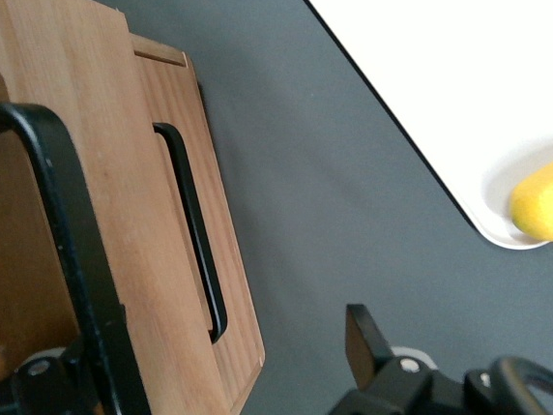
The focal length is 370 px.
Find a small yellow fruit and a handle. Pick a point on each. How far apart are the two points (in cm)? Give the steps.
Small yellow fruit: at (536, 196), depth ~ 26.9 cm
Handle: at (172, 138), depth ~ 26.3 cm
Offset in the image plane ~ 26.7 cm
Depth offset = 26.9 - 26.3 = 0.6 cm
Straight-line distance = sqrt(offset in the image plane**2 + depth offset**2) = sqrt(26.7**2 + 0.6**2) = 26.7 cm
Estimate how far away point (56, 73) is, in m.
0.17
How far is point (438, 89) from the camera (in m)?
0.31
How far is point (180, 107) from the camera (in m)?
0.34
